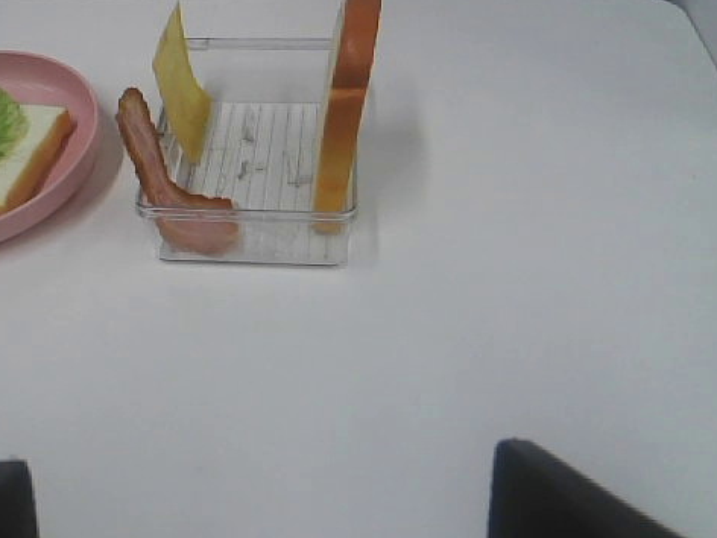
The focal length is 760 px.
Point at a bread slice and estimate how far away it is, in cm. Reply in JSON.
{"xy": [357, 28], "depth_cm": 42.0}
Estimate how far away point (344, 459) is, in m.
0.39
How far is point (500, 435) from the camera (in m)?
0.39
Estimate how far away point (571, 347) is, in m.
0.43
